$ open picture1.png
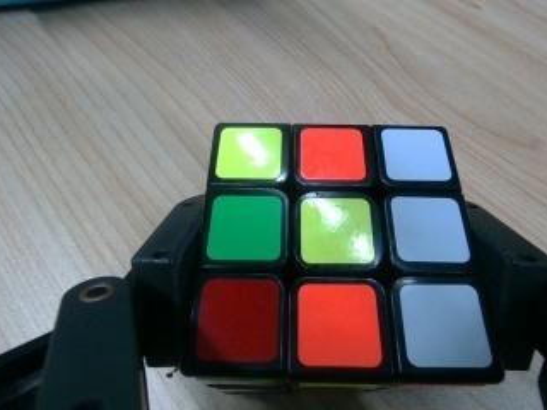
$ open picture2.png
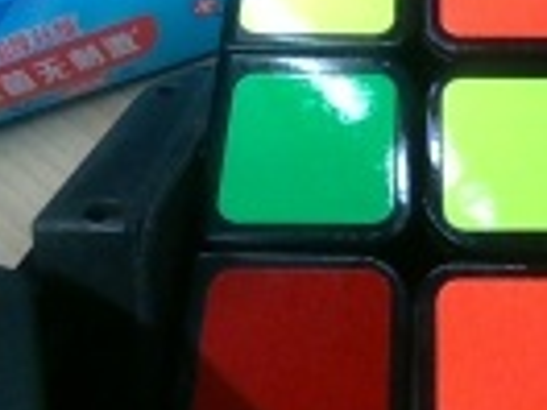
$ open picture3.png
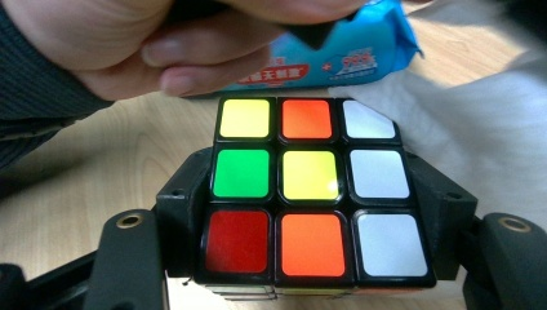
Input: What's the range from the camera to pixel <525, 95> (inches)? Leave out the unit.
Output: 8.1
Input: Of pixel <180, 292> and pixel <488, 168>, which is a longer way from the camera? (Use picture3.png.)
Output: pixel <488, 168>
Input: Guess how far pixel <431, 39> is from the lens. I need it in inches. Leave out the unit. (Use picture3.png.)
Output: 10.2
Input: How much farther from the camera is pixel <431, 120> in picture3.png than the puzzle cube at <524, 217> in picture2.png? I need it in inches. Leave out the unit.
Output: 4.8
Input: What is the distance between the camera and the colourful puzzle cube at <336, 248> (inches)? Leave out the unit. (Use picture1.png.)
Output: 2.5
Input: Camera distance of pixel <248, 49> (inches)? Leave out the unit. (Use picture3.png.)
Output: 3.8
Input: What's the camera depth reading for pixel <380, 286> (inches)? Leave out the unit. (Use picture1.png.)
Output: 2.4
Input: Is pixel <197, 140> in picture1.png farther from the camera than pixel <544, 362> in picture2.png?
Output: Yes
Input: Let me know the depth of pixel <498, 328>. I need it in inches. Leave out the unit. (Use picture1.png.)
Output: 2.6
